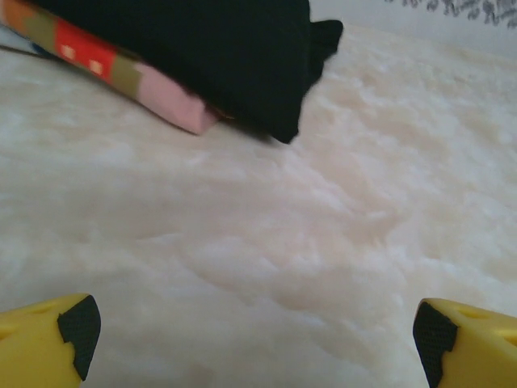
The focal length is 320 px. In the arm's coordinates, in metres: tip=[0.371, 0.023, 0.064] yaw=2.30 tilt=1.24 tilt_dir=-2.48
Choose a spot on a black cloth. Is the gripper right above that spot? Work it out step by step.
Black cloth: pixel (252, 56)
Where the gripper would land: (231, 365)
Gap right in the picture ≈ -0.004 m
Gap up in the picture ≈ 0.175 m
Picture right, in the arm's axes = (cos(yaw), sin(yaw)) = (cos(2.30), sin(2.30)) = (-0.666, 0.746)
Picture up, in the arm's axes = (-sin(yaw), cos(yaw)) = (-0.746, -0.666)
Move = gap right × picture right + gap up × picture up = -0.004 × (-0.666, 0.746) + 0.175 × (-0.746, -0.666) = (-0.128, -0.120) m
Target = tip + move = (0.371, 0.023) + (-0.128, -0.120) = (0.243, -0.097) m
Distance to move = √((-0.128)² + (-0.120)²) = 0.175 m
Lined up (within 0.02 m)? 0.175 ≥ 0.02, so no
